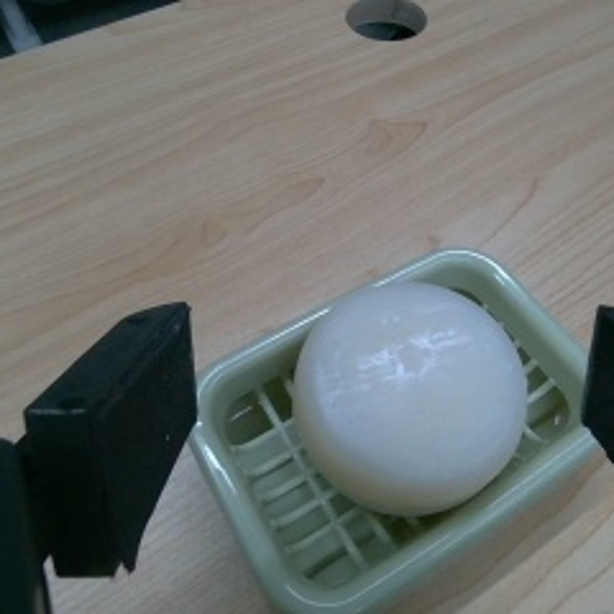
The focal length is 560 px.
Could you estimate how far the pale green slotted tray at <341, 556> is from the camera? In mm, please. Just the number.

156

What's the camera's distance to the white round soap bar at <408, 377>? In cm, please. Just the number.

14.9

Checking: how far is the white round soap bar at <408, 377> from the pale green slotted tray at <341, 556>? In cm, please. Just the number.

5.5

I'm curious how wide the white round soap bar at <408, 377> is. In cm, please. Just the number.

6.3

